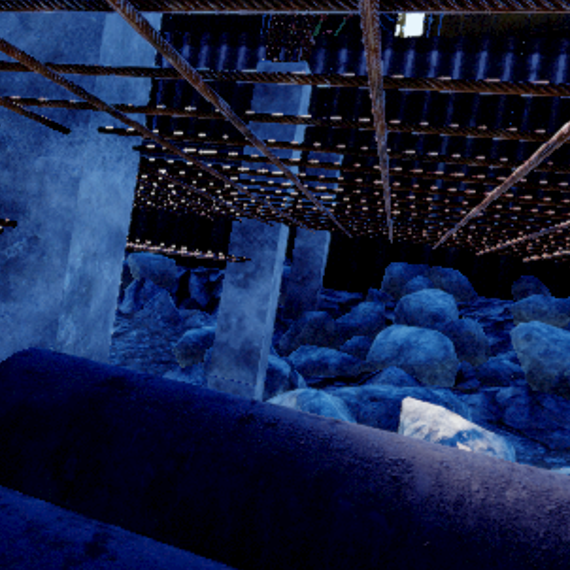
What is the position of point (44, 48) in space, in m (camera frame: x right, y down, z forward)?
(-1.13, -1.12, 2.62)

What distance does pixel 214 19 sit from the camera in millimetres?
17021

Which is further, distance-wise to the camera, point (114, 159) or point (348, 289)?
point (348, 289)

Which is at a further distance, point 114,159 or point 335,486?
point 114,159

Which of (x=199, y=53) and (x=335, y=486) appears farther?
(x=199, y=53)

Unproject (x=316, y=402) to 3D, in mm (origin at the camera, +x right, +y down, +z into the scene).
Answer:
(219, 1018, 5516)

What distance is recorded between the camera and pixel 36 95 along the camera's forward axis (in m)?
2.63

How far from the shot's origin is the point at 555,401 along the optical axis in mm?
8755

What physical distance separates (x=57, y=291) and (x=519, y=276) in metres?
13.1

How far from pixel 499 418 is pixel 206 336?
4.02 m

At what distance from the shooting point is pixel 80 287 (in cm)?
277

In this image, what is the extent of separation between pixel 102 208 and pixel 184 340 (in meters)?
6.44

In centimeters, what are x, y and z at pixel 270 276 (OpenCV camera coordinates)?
(-23, -12, 755)

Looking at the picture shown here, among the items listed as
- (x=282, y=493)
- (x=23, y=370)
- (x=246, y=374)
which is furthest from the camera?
(x=246, y=374)

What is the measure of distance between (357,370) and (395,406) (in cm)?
390

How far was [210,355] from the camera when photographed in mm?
8484

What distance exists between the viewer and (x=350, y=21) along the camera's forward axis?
15.8 metres

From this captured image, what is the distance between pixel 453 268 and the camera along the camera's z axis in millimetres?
14509

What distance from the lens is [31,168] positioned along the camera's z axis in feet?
8.65

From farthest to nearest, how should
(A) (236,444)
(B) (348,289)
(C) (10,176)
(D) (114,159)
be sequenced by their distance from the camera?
(B) (348,289)
(D) (114,159)
(C) (10,176)
(A) (236,444)

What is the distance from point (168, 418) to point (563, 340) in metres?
8.77

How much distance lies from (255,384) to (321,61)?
993 centimetres

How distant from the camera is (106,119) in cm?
274
